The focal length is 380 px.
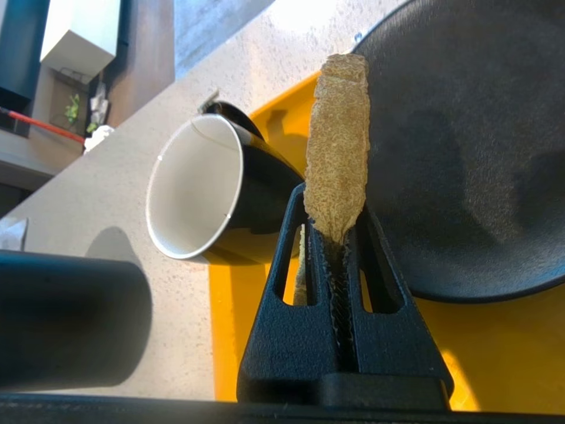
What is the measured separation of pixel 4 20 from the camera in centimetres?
238.5

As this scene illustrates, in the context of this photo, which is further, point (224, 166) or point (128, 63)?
point (128, 63)

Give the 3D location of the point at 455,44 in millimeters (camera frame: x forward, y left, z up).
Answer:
(226, -105, 101)

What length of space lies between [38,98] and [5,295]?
2.574 meters

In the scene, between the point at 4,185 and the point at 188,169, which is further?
the point at 4,185

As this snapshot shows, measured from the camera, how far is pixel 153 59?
2.290 metres

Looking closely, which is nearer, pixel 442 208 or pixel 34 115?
pixel 442 208

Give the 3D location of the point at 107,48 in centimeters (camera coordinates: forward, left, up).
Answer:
(238.5, 108.7, 101.9)

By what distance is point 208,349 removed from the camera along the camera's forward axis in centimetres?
31.5

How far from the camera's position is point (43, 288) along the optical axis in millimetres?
325

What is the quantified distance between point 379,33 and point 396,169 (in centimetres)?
9.5

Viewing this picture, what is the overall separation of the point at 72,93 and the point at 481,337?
9.609ft

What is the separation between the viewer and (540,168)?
0.609ft

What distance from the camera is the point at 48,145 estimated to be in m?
2.350

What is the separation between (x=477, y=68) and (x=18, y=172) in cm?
261.1

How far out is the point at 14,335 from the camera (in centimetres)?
30.0

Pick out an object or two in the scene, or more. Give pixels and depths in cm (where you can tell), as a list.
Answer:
- black plate (500, 146): 20.0 cm
- bread (337, 146)
- mug (199, 188): 25.8 cm

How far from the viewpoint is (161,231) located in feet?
0.787
